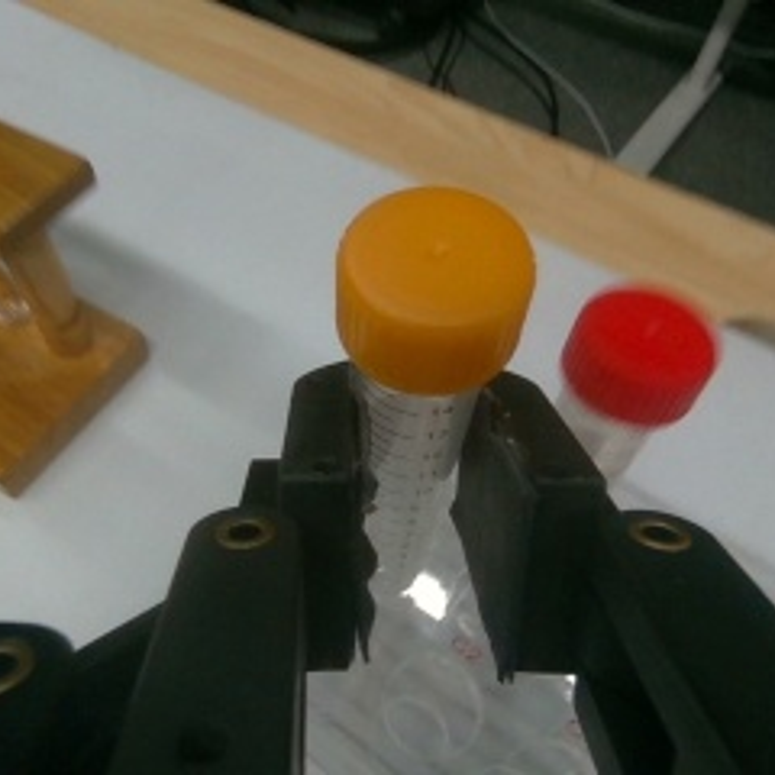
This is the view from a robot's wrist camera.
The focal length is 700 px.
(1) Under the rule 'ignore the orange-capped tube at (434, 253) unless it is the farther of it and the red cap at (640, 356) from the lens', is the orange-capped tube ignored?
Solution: yes
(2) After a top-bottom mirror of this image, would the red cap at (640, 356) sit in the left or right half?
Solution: right
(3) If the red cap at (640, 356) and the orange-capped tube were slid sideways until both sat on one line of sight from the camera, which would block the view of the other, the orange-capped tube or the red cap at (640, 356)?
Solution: the orange-capped tube
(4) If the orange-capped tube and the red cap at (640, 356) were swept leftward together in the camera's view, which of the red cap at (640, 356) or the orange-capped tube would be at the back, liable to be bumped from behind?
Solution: the red cap
